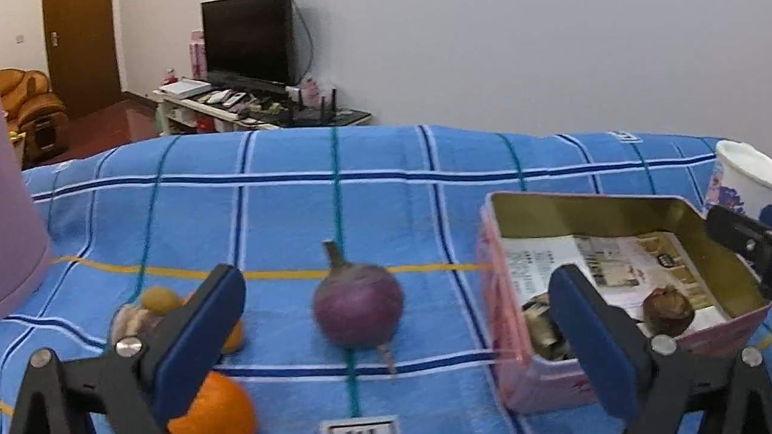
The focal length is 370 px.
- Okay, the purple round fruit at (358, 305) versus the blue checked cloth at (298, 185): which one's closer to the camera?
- the purple round fruit
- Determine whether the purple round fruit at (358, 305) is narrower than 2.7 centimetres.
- no
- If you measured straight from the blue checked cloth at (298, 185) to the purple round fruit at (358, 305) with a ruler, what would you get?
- 13.3 centimetres
